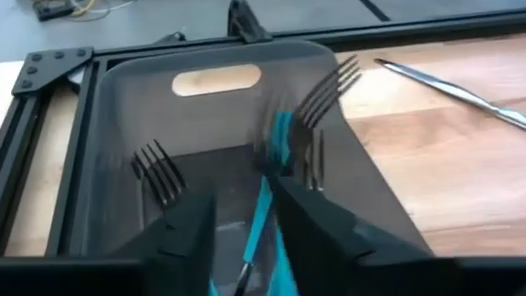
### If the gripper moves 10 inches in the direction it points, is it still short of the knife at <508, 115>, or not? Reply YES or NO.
NO

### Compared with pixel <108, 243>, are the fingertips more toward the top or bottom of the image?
top

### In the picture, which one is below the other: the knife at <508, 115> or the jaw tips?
the jaw tips

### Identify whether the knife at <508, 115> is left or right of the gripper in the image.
right

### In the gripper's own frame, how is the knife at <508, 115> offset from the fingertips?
9.5 inches right; 0.9 inches down; 6.8 inches forward

